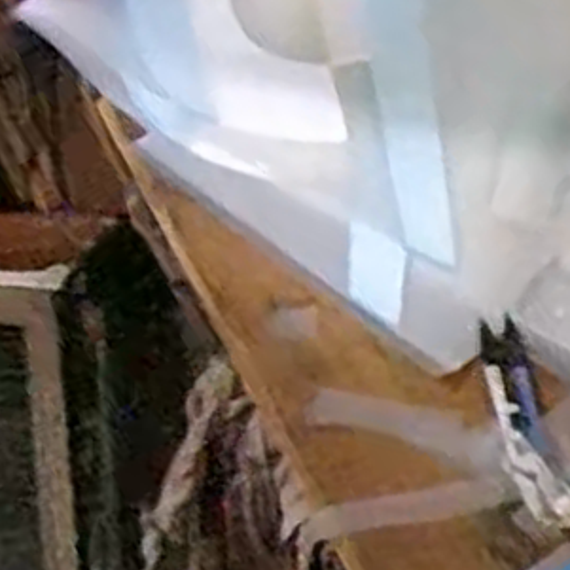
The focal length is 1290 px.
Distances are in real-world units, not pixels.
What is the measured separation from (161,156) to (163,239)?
6.5 cm

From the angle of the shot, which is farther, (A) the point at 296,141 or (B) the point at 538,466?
(A) the point at 296,141

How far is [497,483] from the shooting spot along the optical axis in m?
0.787

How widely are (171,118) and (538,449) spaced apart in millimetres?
383

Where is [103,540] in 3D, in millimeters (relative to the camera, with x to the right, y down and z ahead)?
(-203, 283, 1466)

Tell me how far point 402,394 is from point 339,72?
12.43 inches

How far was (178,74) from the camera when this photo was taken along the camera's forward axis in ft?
3.324

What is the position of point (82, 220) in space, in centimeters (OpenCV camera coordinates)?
(-21.5, -6.8, 136.0)

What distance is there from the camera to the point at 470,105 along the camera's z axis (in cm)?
102.4

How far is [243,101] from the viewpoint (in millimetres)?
1012

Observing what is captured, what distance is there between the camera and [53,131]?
139.5 centimetres

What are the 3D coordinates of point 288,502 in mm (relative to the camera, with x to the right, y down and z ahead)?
(2, 141, 858)

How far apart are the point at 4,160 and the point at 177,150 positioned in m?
0.521

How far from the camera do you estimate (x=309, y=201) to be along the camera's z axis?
0.975 m

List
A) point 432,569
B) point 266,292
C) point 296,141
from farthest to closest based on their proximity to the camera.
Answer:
point 296,141, point 266,292, point 432,569

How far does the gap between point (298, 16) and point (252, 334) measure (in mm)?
300

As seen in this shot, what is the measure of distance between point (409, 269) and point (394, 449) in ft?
0.469

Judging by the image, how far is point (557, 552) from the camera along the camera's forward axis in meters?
0.773

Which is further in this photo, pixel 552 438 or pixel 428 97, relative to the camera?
pixel 428 97

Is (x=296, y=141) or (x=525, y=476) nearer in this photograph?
(x=525, y=476)

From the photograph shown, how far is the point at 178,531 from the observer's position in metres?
0.941

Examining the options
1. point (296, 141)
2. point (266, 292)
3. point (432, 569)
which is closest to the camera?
point (432, 569)

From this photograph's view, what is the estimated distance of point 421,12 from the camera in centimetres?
105.9
